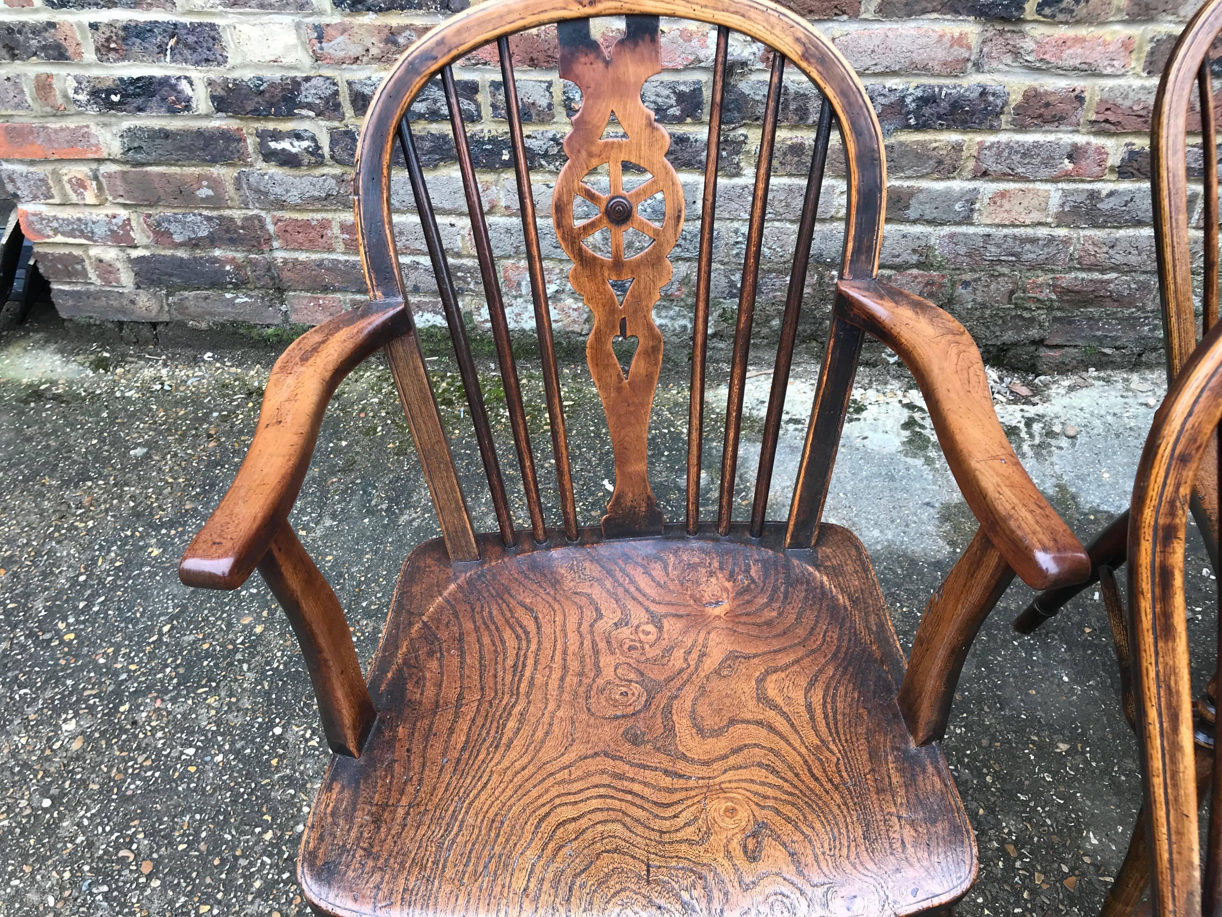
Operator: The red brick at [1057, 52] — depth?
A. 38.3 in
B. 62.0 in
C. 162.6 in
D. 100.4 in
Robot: B
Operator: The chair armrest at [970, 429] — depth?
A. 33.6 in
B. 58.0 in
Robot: A
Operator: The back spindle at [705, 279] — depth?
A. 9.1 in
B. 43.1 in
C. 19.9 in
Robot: B
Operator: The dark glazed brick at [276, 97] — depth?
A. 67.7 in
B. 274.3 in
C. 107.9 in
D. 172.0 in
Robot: A
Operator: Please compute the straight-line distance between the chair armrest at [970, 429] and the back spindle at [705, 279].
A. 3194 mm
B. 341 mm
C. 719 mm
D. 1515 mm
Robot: B
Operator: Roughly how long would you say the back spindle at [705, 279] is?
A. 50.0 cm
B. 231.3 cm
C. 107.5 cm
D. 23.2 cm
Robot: A
